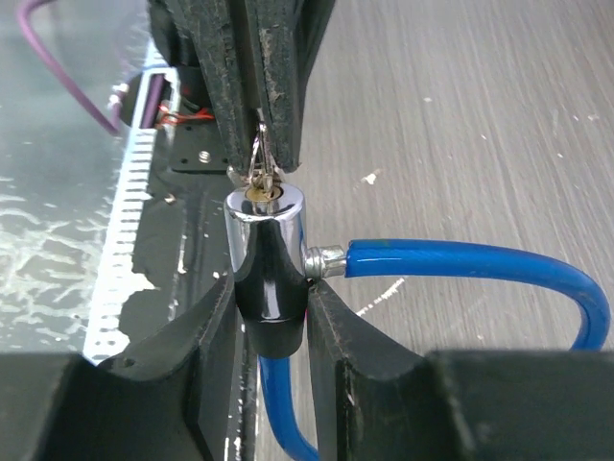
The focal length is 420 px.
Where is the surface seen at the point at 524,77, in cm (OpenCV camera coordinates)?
(23.5, -16.6, 46.6)

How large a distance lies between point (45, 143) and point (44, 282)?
0.155 metres

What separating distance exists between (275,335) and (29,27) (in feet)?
1.756

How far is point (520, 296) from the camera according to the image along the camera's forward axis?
35.0 cm

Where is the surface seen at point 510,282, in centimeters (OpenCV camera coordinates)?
(16.9, 4.4, 35.5)

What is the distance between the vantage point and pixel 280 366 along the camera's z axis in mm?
151

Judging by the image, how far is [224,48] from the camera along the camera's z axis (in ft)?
0.316

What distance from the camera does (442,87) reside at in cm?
45.7

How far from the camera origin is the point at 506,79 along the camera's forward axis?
0.465 metres

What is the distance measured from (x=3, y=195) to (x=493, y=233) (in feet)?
1.488

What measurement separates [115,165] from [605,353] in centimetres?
42.1

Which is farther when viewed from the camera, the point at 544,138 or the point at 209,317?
the point at 544,138

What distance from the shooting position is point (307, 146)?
1.358 feet

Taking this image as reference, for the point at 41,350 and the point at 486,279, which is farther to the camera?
the point at 486,279

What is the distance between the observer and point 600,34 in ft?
1.645

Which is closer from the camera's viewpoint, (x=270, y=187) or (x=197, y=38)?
(x=197, y=38)

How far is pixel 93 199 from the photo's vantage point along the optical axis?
37.4 centimetres

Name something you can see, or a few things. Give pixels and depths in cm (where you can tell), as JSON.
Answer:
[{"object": "chrome lock barrel", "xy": [263, 235], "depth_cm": 11.5}, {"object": "blue cable", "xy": [472, 262]}, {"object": "key", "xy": [263, 165], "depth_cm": 11.4}]
